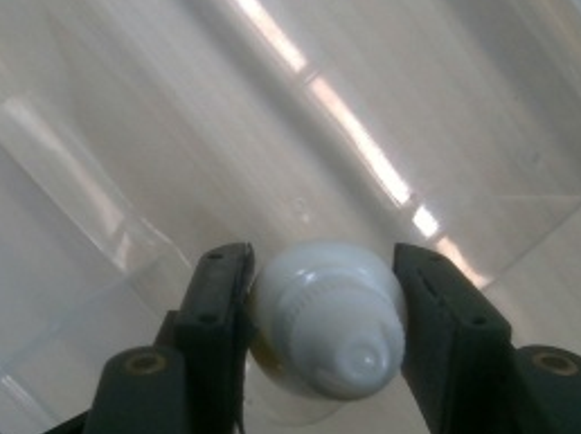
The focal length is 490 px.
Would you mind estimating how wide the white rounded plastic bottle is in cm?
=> 2.7 cm
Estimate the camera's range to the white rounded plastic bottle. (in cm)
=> 7.9 cm
